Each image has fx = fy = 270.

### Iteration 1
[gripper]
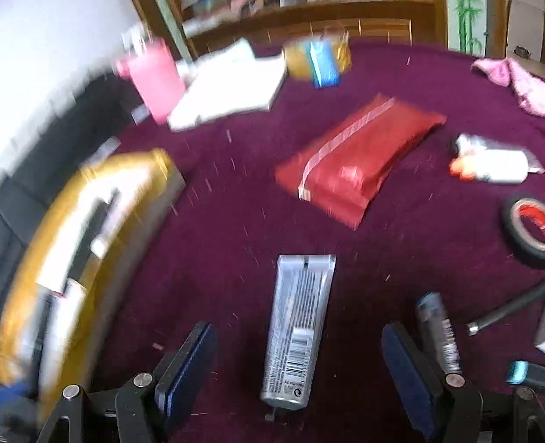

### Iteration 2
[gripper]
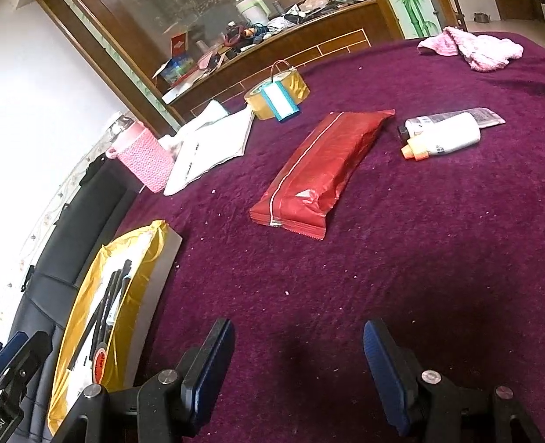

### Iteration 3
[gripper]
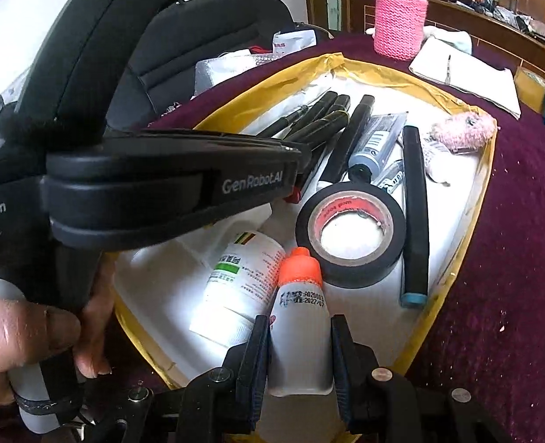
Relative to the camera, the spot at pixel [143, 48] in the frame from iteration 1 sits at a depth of 34.5 cm.
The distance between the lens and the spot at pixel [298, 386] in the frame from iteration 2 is 13.6 cm.
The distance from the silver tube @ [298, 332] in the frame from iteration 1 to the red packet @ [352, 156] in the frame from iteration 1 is 14.0 cm.
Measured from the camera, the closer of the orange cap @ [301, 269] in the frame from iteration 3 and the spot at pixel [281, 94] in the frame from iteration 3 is the orange cap @ [301, 269] in the frame from iteration 3.
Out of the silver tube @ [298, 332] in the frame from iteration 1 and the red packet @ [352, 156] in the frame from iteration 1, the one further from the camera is the red packet.
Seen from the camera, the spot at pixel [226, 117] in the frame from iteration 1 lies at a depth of 36.8 cm.
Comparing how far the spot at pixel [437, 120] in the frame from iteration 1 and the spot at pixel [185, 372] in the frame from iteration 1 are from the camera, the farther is the spot at pixel [437, 120] in the frame from iteration 1.
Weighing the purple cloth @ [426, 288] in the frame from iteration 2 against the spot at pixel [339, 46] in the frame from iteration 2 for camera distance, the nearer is the purple cloth @ [426, 288] in the frame from iteration 2.
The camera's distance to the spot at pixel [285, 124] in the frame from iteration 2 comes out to 39.1 cm.
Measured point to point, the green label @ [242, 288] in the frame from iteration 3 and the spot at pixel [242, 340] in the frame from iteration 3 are 2.3 cm apart.
